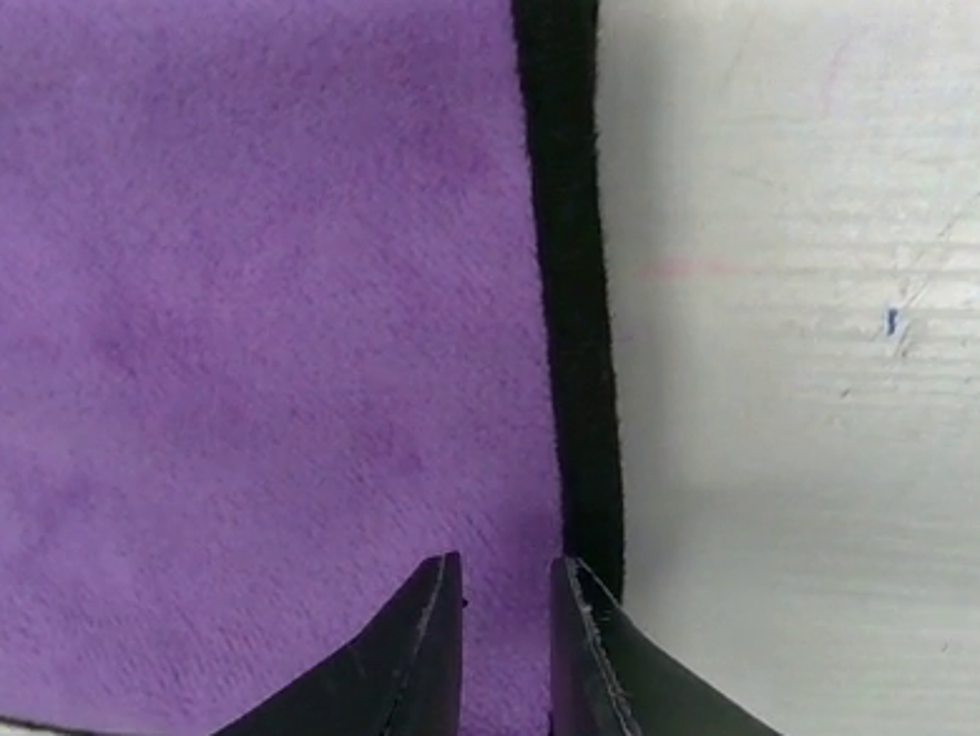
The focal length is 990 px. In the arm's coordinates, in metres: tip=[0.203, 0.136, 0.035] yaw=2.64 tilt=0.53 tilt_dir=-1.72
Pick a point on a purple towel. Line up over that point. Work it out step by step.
Purple towel: pixel (121, 277)
Going straight down, the gripper lands at: (523, 535)
Gap right in the picture ≈ -0.066 m
Gap up in the picture ≈ 0.040 m
Picture right, in the arm's axes = (cos(yaw), sin(yaw)) = (cos(2.64), sin(2.64)) = (-0.877, 0.481)
Picture up, in the arm's axes = (-sin(yaw), cos(yaw)) = (-0.481, -0.877)
Move = gap right * picture right + gap up * picture up = -0.066 * (-0.877, 0.481) + 0.040 * (-0.481, -0.877) = (0.039, -0.067) m
New position = tip + move = (0.203, 0.136) + (0.039, -0.067) = (0.242, 0.069) m
Length of the move = sqrt(0.039^2 + (-0.067)^2) = 0.078 m
Lined up before moving (within 0.02 m)? 0.078 >= 0.02, so no
